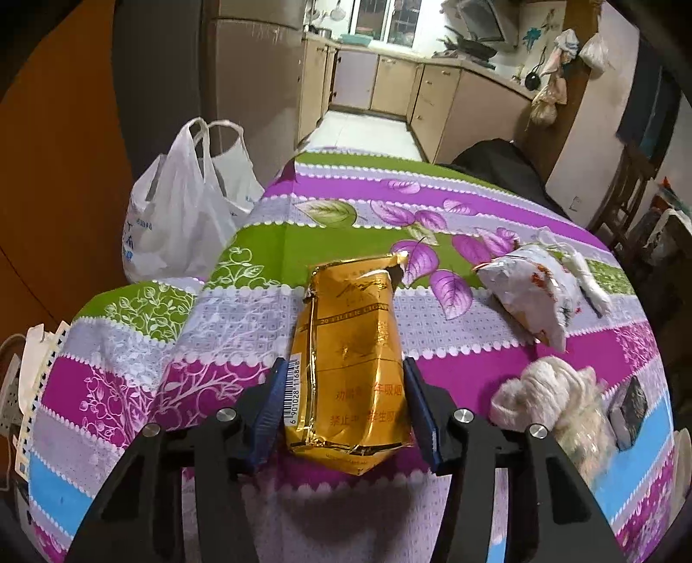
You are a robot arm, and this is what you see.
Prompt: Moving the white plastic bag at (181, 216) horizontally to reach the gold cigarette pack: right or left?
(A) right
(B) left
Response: (A) right

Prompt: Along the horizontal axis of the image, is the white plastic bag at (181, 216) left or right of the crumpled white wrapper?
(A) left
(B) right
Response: (A) left

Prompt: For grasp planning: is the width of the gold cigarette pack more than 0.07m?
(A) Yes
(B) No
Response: (B) No

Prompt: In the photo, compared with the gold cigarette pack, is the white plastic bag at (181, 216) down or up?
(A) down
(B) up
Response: (B) up

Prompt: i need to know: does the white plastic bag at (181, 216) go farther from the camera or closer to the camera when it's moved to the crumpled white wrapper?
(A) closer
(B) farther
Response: (A) closer

